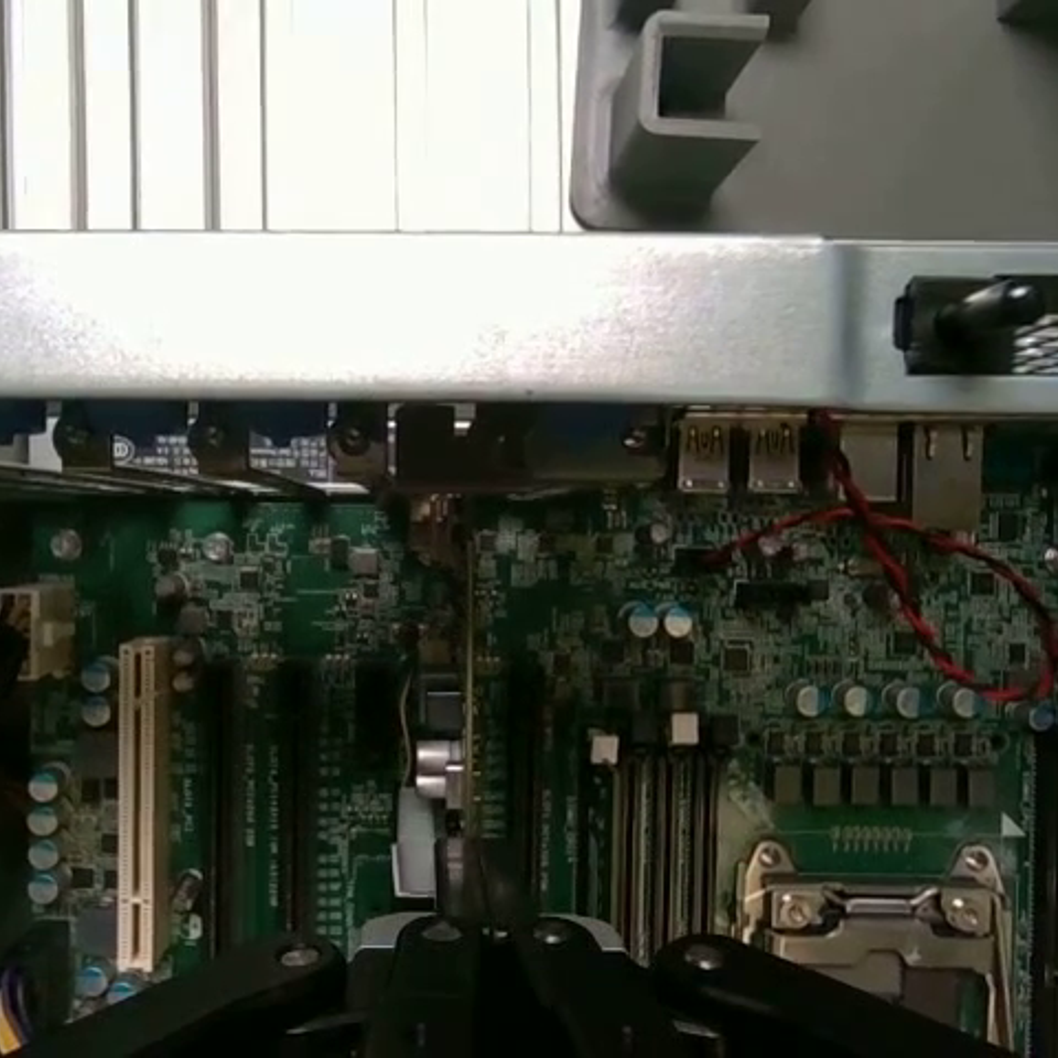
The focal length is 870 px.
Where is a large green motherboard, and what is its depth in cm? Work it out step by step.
Location: (730, 750)
Edges: (36, 758), (1033, 766)
Size in pixels = √((1033 − 36)² + (766 − 758)²) = 997 px
Physical size ≈ 27.3 cm
Depth = focal length × physical size / size in pixels = 870 × 27.3 / 997 = 23.8 cm
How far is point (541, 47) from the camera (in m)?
0.253
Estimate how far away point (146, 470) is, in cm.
14.8
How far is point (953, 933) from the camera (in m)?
0.231
